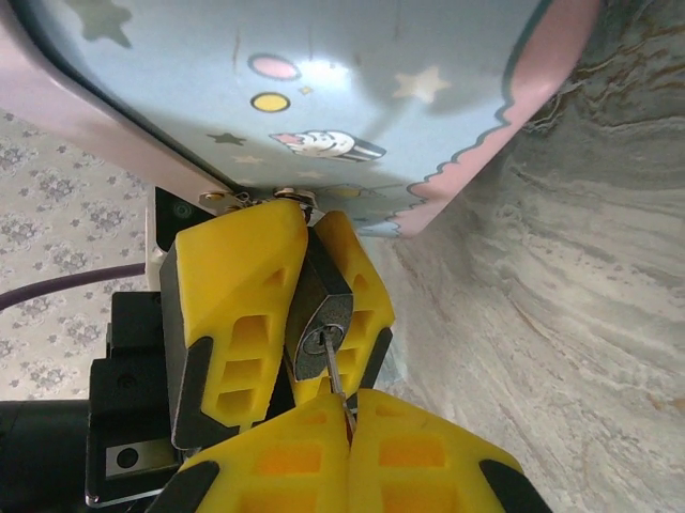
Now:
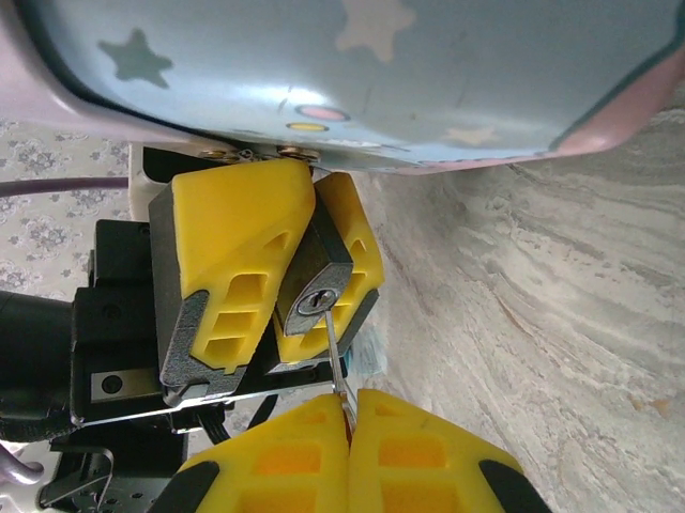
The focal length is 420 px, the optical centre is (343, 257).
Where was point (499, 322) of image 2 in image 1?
[516, 326]
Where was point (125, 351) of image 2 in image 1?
moved
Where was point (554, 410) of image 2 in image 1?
[576, 413]
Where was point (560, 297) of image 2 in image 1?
[574, 301]
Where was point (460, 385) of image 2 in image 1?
[481, 390]
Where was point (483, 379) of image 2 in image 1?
[503, 384]
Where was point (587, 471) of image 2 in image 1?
[612, 472]
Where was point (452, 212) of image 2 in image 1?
[463, 220]
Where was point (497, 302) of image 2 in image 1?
[513, 307]
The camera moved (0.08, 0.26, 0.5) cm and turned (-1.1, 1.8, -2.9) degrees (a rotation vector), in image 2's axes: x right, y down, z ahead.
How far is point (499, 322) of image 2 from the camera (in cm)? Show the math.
In image 1: (516, 326)
Lens distortion: small
Corrected for the turn = (516, 326) rotated by (1.1, -1.8, 2.9) degrees = (497, 325)
Parallax in y = 325 − 322 = 3 px, too small to triangulate
Depth ≈ 17.2 cm
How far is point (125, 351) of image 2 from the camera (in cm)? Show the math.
In image 1: it moved, so can't triangulate
Depth ≈ 14.2 cm
